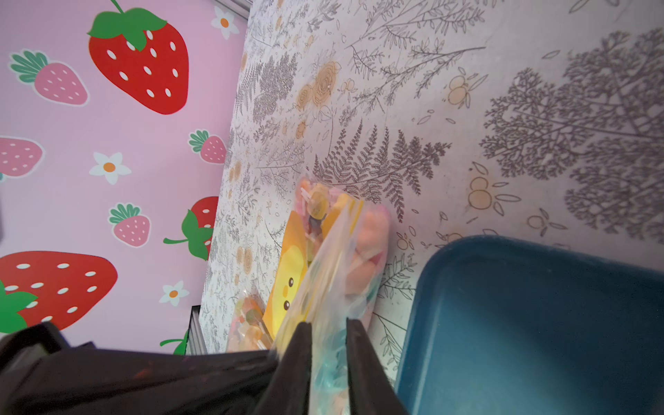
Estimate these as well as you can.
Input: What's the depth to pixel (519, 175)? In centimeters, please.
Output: Around 11.1 cm
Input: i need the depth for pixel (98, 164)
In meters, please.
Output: Around 0.474 m
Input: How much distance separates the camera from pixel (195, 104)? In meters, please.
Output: Around 0.556 m
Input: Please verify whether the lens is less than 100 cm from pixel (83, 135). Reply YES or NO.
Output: YES
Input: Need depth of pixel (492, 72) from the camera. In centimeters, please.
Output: Around 12.5 cm
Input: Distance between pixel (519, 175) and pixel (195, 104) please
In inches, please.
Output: Around 25.1 in
